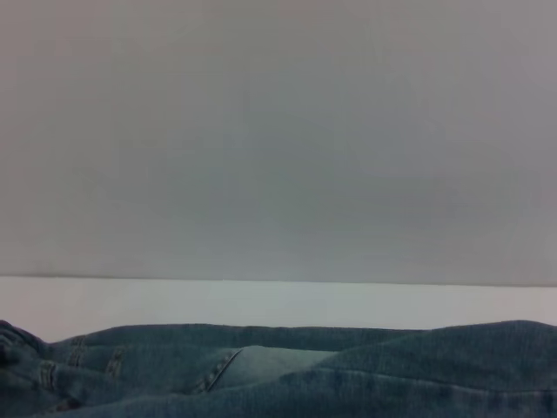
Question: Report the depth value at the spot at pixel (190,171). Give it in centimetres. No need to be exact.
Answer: Looking through the camera, the spot at pixel (190,171) is about 47 centimeters away.

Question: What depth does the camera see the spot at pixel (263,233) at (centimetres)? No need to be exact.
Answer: Seen from the camera, the spot at pixel (263,233) lies at a depth of 48 centimeters.

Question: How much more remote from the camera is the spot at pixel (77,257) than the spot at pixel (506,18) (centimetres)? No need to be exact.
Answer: How much farther the spot at pixel (77,257) is than the spot at pixel (506,18) from the camera: 34 centimeters.

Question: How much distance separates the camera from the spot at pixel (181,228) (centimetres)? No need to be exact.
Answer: As far as I can tell, the spot at pixel (181,228) is 53 centimeters from the camera.

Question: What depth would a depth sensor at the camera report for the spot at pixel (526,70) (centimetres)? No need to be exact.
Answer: Along the camera's viewing axis, the spot at pixel (526,70) is 31 centimeters out.

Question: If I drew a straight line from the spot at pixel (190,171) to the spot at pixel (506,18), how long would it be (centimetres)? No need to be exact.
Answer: The spot at pixel (190,171) and the spot at pixel (506,18) sit about 28 centimeters from each other.

